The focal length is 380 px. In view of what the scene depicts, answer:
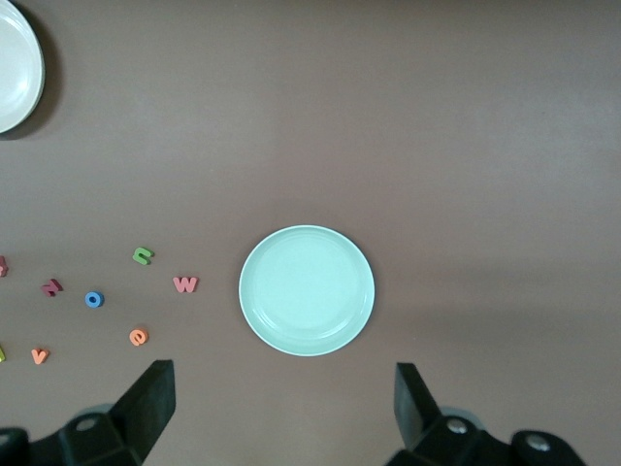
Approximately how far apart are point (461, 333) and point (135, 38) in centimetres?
64.3

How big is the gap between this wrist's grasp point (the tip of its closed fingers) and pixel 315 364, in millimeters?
449

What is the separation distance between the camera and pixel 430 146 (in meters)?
0.530

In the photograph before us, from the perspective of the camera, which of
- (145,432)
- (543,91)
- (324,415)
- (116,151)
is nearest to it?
(145,432)

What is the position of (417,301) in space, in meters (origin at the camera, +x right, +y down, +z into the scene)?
(0.157, 0.100, 0.563)

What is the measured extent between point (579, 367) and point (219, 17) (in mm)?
735

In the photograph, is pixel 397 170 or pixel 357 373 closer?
pixel 397 170

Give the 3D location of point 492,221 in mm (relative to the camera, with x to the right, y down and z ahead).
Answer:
(260, -18, 541)

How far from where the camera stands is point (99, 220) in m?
0.572

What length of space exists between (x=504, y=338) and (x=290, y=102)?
0.472 m

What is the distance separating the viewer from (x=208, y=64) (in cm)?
52.9

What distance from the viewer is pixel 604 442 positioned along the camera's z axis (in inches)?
22.73

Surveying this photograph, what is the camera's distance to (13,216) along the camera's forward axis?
579 millimetres

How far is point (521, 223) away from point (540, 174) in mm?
74

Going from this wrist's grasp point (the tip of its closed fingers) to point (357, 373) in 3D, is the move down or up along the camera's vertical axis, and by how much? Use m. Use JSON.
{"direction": "down", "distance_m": 0.157}

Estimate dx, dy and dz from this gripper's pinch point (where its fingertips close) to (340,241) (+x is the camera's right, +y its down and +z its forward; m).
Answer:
(0.050, -0.050, 0.375)

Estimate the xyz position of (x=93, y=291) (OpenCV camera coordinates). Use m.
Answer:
(-0.345, 0.090, 0.587)

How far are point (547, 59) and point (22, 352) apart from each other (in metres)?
0.913

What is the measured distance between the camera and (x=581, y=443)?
0.579 meters

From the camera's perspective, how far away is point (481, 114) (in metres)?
0.520

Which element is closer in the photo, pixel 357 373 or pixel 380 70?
pixel 380 70

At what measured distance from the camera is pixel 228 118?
53.9 centimetres

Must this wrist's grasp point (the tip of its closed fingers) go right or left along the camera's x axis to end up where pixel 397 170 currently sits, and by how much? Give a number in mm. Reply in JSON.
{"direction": "right", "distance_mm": 132}

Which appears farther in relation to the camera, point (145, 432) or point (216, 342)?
point (216, 342)

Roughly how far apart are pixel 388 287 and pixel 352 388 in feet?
0.570

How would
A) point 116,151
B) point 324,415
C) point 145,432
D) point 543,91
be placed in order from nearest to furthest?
point 145,432, point 543,91, point 116,151, point 324,415

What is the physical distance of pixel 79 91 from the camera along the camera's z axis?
54.5 centimetres
